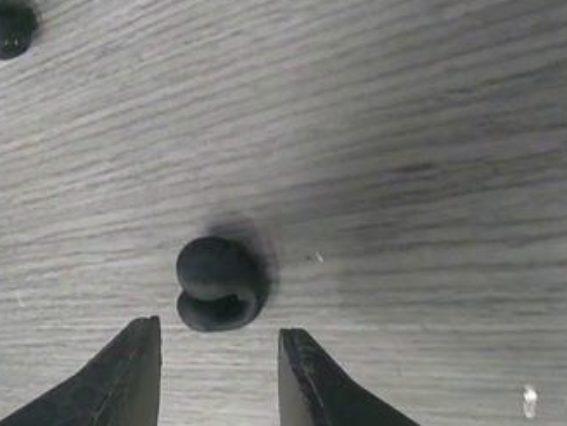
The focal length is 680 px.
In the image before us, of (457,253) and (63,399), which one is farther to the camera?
(457,253)

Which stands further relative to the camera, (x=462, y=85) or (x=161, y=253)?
(x=161, y=253)

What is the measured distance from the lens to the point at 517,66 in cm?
11.9

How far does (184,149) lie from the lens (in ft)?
0.529

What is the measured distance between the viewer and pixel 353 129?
0.453 feet

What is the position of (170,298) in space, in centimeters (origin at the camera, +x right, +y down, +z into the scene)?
(-3.2, 2.4, 18.6)

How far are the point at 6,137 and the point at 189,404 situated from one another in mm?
95

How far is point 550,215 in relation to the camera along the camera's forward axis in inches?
4.99

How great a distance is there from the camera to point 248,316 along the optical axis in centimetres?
16.3

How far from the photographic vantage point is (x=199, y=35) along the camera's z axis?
146 mm

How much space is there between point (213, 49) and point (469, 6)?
5.3 centimetres

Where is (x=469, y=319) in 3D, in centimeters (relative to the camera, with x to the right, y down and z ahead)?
(3.9, 2.2, 14.3)

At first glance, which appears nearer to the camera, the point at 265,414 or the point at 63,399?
the point at 63,399

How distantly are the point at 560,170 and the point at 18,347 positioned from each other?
0.192m

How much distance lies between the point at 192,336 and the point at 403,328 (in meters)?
0.064

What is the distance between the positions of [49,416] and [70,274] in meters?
0.121

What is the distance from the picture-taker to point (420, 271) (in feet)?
0.474

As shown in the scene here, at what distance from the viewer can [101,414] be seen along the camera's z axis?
0.291ft

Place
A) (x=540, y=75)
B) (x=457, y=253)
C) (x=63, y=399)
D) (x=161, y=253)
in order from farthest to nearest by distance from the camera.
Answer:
1. (x=161, y=253)
2. (x=457, y=253)
3. (x=540, y=75)
4. (x=63, y=399)

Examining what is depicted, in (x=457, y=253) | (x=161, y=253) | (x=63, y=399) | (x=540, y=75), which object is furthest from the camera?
(x=161, y=253)

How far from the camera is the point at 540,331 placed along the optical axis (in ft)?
0.450

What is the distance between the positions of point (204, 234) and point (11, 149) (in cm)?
6.7

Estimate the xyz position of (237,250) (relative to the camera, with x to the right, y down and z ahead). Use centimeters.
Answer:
(-1.1, 0.9, 16.1)
